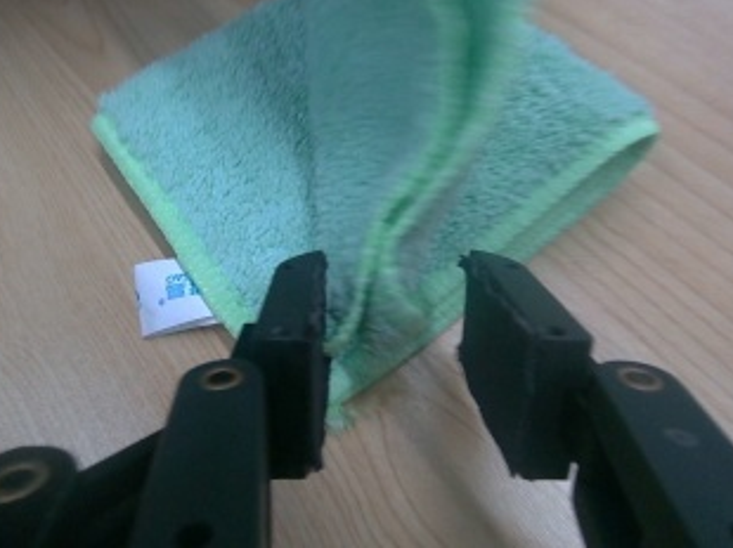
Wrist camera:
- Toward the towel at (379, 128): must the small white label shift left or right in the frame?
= right
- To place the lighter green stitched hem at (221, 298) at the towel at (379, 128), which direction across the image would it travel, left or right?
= right
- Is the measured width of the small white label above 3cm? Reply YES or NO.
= NO.
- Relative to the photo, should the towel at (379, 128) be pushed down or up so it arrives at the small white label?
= down
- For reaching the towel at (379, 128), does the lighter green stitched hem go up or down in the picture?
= up
